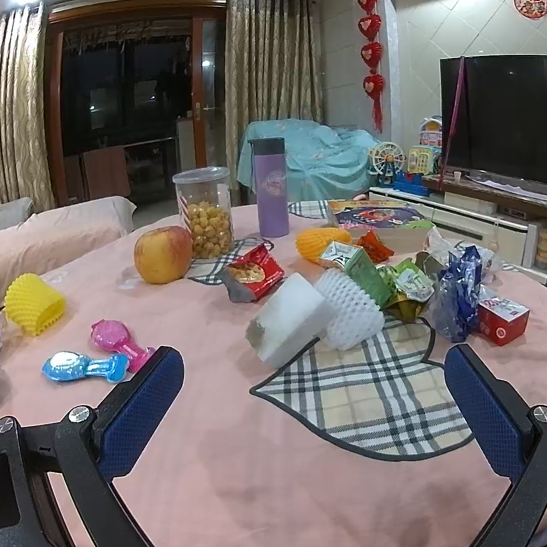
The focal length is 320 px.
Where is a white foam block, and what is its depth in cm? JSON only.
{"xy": [296, 312], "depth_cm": 26.6}
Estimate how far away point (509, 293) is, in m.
0.375
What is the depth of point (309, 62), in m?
2.614
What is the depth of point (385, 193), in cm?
201.7
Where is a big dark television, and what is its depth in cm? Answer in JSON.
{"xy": [533, 117], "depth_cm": 119.9}
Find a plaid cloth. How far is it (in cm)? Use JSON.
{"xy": [376, 399], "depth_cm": 23.2}
